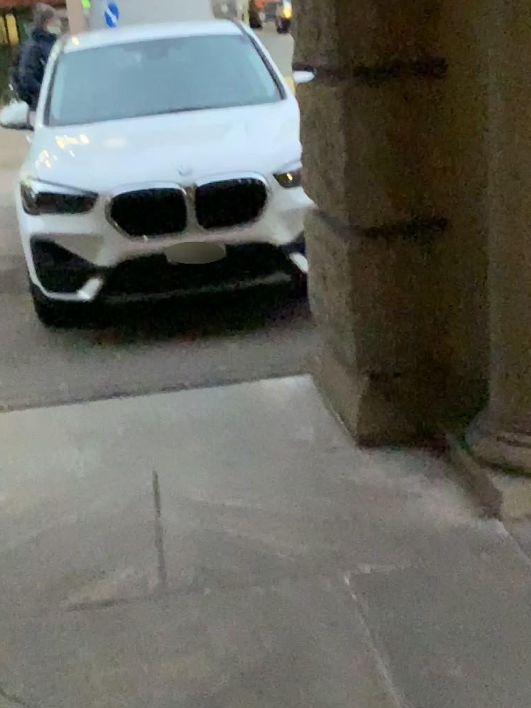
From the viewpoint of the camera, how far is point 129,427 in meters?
4.34

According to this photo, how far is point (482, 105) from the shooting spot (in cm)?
349

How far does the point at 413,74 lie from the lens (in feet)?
12.1

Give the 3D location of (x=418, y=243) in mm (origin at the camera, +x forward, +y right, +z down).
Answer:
(3859, 523, -376)

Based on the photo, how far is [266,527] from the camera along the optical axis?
132 inches

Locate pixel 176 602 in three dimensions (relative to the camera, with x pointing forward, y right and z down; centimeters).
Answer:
(295, -24, 66)

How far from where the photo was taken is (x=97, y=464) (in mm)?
3982

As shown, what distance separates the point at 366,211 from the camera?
3802 mm

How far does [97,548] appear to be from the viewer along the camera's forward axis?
331 centimetres

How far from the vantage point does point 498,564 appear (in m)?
3.03

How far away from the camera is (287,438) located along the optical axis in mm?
4081
